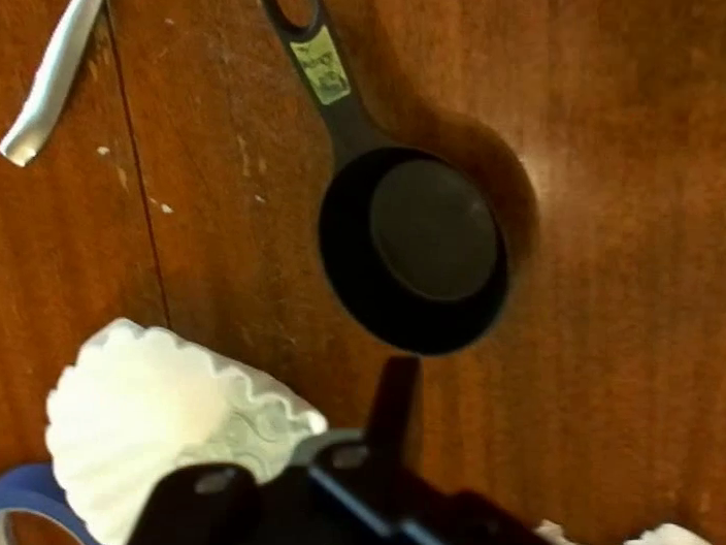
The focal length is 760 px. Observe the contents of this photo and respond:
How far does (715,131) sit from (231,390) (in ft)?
0.842

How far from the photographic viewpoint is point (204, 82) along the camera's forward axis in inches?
14.46

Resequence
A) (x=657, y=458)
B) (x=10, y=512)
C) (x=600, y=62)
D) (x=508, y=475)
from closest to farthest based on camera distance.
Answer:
(x=600, y=62)
(x=657, y=458)
(x=508, y=475)
(x=10, y=512)

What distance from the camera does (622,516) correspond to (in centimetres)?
37.1

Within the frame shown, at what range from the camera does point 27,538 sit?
0.511 metres

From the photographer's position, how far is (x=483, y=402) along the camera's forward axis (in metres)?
0.373

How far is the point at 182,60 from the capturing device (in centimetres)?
36.7

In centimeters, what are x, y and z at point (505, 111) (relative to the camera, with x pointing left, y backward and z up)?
(-6.2, -32.5, 6.9)

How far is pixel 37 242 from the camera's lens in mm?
429

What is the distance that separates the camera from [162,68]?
1.222 feet

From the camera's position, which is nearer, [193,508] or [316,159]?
[193,508]

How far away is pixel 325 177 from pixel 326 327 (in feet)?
0.252

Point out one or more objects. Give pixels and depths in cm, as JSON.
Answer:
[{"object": "black measuring cup", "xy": [421, 243], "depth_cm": 35.5}, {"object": "bowl", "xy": [144, 416], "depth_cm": 40.9}]

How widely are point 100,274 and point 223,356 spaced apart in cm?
8.5

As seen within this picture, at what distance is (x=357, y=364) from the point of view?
1.279 feet

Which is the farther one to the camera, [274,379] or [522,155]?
[274,379]

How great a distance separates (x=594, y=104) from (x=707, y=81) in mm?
46

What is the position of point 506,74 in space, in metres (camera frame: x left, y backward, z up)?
(-0.061, -0.319, 0.084)
